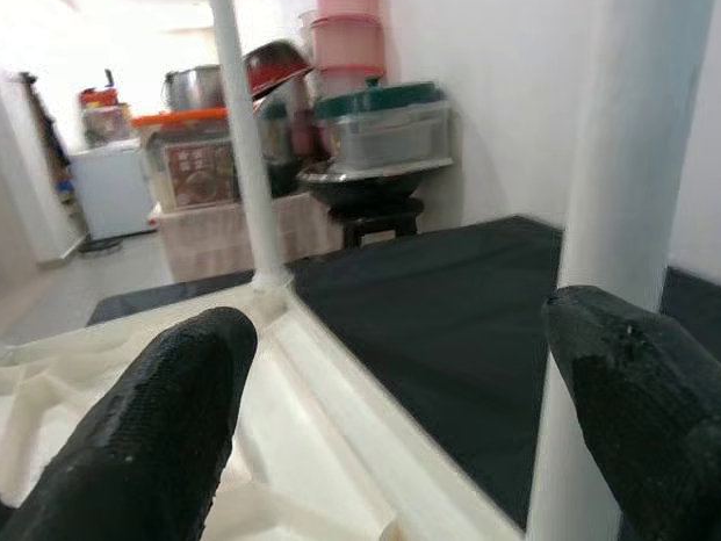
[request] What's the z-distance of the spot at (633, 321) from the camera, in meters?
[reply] 0.075 m
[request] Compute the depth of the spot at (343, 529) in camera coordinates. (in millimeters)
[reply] 299 mm
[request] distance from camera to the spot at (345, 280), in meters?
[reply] 0.772 m
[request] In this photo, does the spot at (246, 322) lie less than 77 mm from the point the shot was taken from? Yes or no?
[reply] no
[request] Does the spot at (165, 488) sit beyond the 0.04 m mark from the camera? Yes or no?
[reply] yes
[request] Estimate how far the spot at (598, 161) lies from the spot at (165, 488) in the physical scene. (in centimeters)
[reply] 16.2 cm
